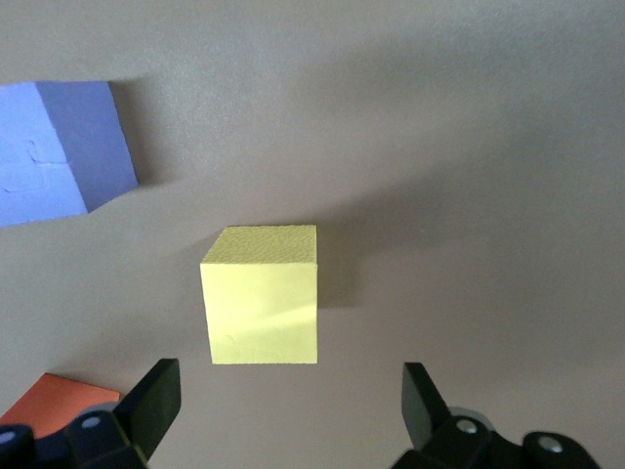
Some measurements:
The yellow block at (262, 298) is approximately 6.0 cm in width.
Between the orange block at (59, 401) and the yellow block at (262, 298), the greater distance from the camera belongs to the orange block.
The purple block at (63, 150) appears at a camera distance of 17.3 cm.
